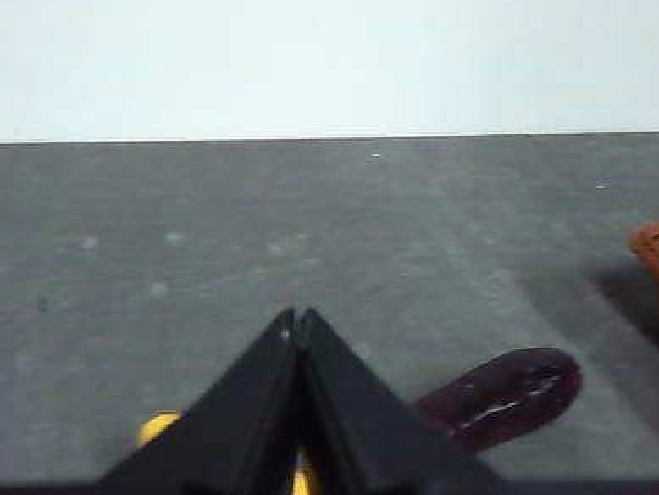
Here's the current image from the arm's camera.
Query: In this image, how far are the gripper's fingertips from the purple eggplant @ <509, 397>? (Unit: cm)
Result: 32.5cm.
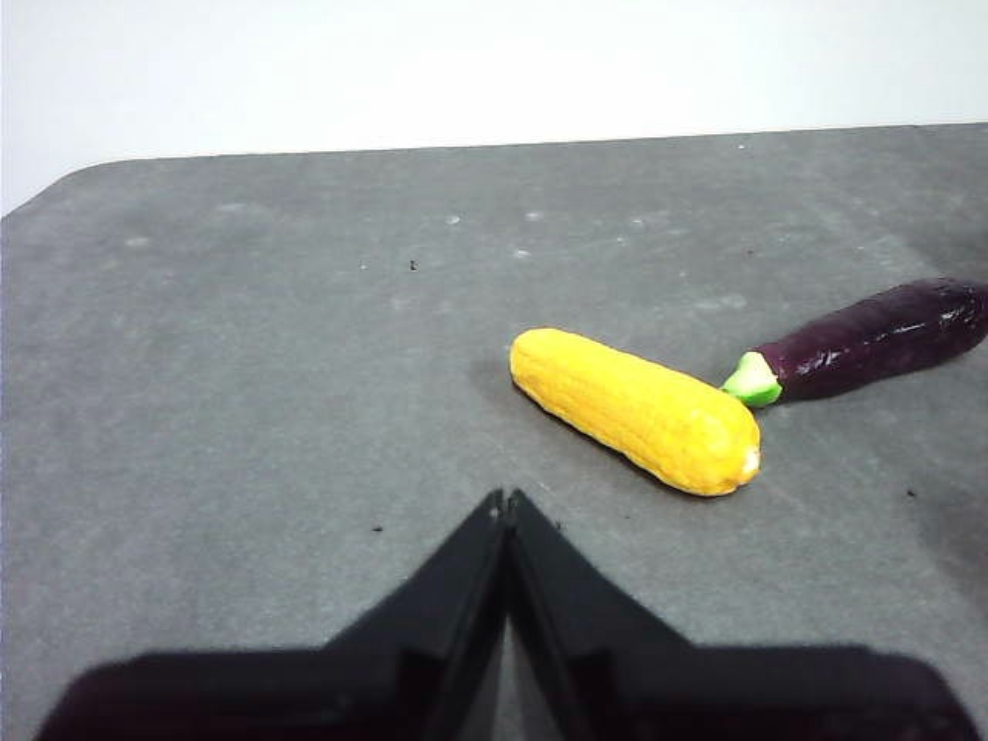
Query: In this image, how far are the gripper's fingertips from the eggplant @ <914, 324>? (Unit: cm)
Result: 29.4cm.
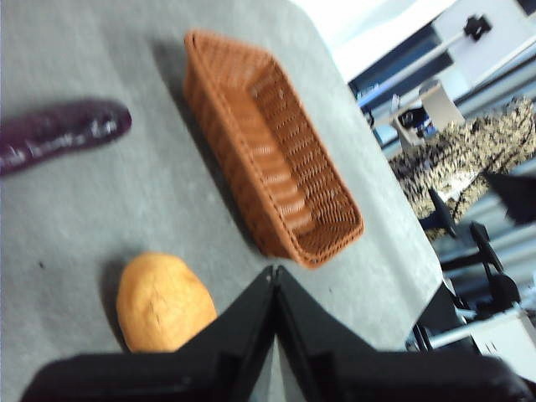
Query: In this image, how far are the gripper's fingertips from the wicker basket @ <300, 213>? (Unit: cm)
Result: 36.9cm.
